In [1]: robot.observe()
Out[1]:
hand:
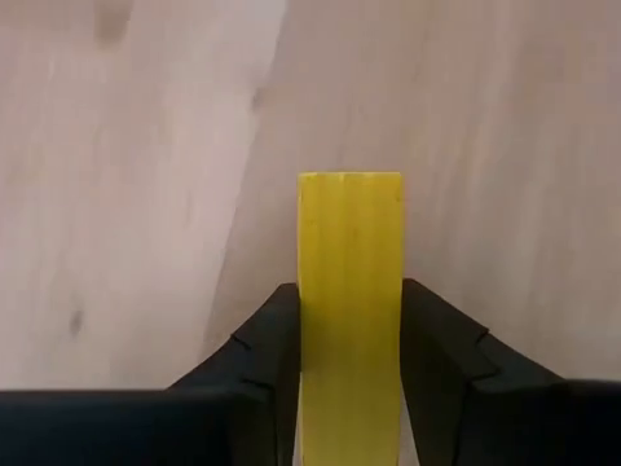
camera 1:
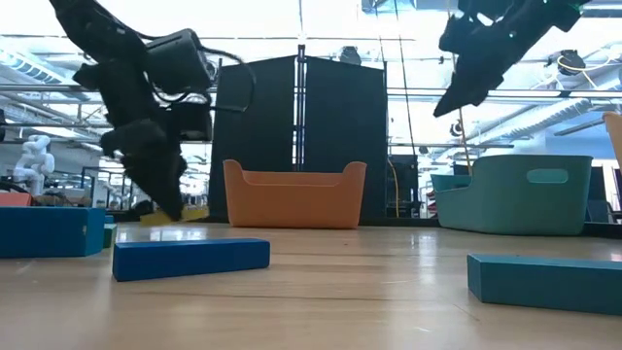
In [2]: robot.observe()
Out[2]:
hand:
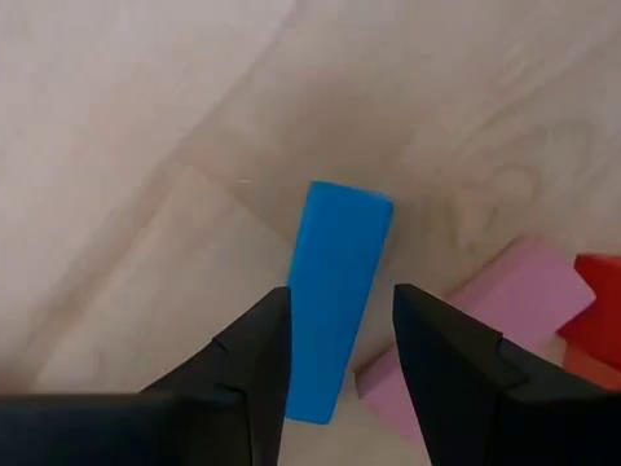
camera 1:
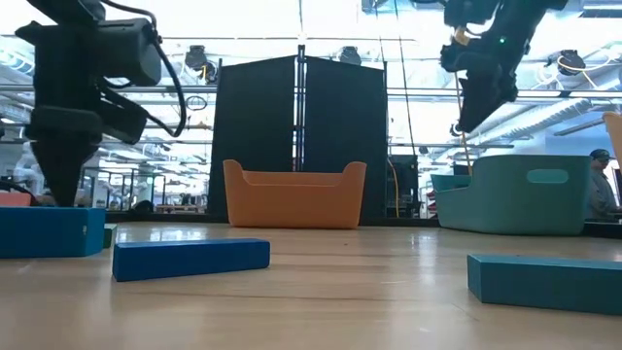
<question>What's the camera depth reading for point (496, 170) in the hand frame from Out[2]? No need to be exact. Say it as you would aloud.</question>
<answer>five inches</answer>
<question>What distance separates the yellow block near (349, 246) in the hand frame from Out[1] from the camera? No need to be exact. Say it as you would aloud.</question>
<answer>four inches</answer>
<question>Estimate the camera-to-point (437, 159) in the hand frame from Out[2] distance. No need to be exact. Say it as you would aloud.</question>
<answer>five inches</answer>
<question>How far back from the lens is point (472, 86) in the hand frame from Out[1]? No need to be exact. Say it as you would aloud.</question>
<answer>five inches</answer>
